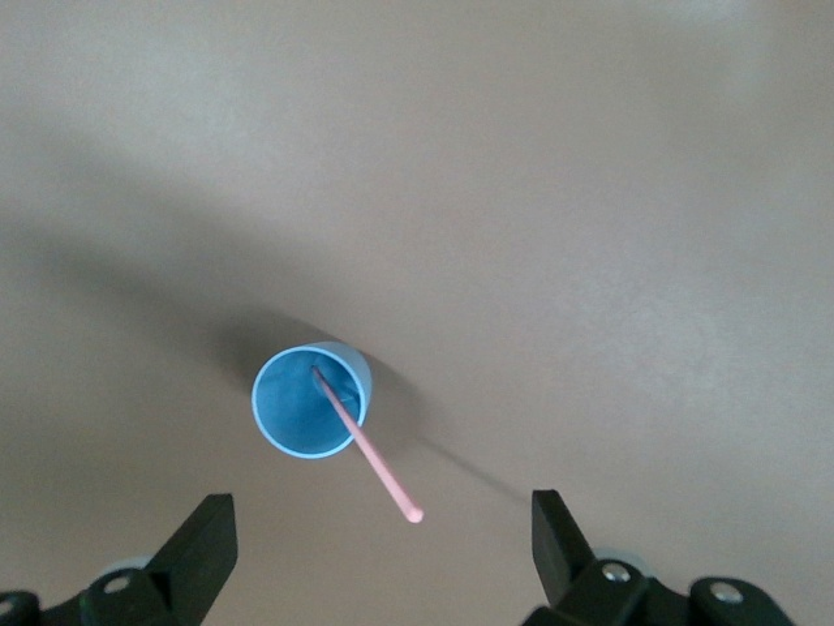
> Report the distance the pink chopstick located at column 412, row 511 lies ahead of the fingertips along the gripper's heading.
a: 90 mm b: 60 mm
a
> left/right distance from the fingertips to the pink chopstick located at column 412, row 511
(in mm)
Right by 8 mm
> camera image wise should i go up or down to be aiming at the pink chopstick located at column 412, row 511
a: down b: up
a
